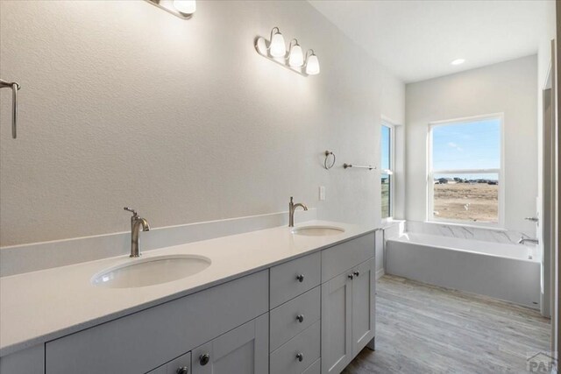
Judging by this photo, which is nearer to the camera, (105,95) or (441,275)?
(105,95)

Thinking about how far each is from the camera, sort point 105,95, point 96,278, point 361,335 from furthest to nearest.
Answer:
point 361,335, point 105,95, point 96,278

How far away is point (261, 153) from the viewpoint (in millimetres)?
1795

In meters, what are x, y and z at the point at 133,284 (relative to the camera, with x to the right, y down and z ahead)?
(-0.59, 0.39, 1.08)

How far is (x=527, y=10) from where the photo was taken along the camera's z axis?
7.40 feet

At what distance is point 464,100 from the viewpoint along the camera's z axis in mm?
3496

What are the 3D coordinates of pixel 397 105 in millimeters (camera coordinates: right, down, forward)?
(1622, -1130, 3752)

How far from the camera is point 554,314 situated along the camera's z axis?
5.34ft

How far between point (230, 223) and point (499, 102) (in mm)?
3587

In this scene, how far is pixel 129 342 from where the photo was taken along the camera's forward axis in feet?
2.31

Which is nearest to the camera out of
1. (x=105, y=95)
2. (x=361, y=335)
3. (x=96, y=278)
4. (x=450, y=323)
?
(x=96, y=278)

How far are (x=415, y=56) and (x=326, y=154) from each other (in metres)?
1.81

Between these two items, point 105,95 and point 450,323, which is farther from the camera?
point 450,323

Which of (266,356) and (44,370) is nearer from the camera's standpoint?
(44,370)

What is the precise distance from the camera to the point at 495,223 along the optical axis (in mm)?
3342

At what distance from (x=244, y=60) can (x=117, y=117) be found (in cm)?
85

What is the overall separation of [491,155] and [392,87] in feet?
4.91

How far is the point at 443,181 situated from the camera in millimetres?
3775

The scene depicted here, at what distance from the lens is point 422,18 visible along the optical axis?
2.37 metres

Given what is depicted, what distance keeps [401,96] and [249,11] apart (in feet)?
9.55

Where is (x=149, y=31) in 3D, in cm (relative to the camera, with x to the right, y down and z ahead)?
(-61, -72, 125)

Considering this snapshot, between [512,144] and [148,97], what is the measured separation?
12.7 ft

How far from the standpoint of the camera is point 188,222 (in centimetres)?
140
